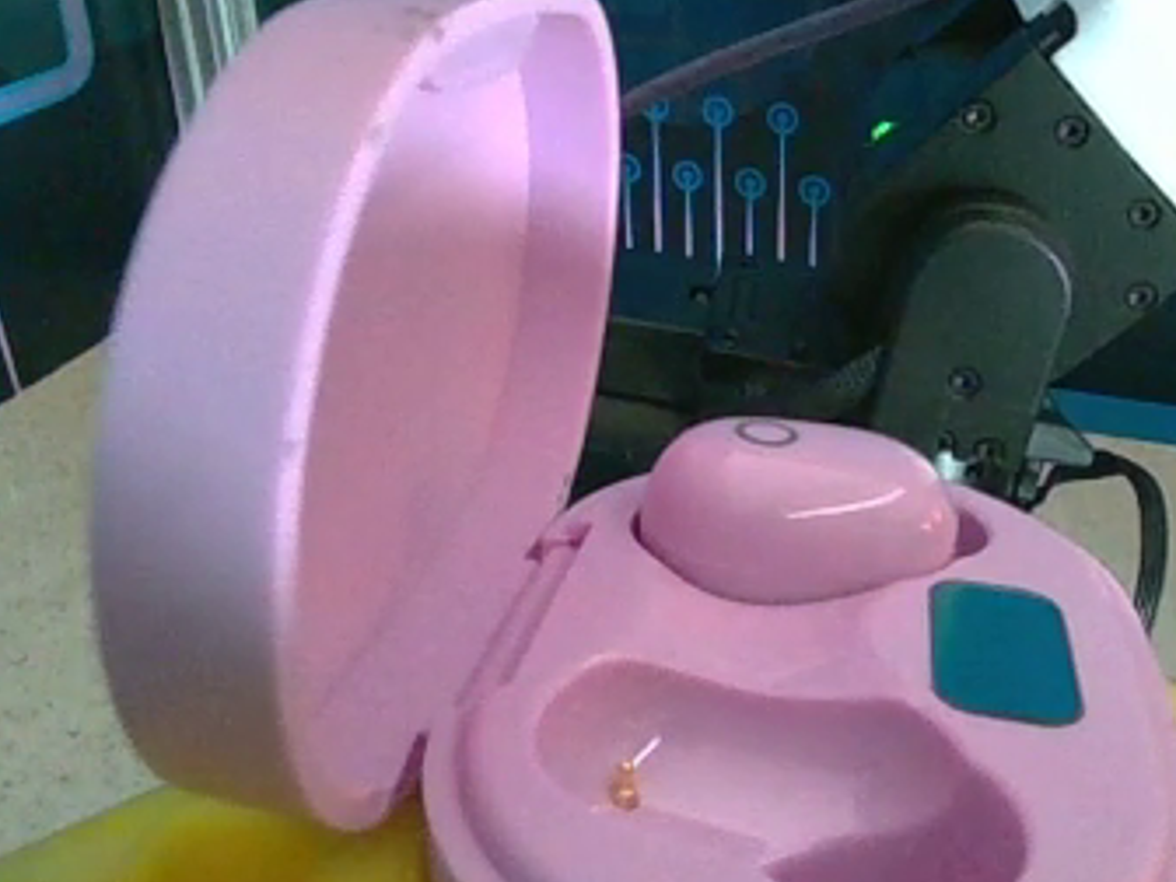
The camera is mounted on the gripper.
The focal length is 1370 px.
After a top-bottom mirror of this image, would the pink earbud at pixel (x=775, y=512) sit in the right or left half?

right

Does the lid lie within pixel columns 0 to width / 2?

yes

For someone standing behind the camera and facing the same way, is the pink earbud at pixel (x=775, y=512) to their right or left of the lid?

right

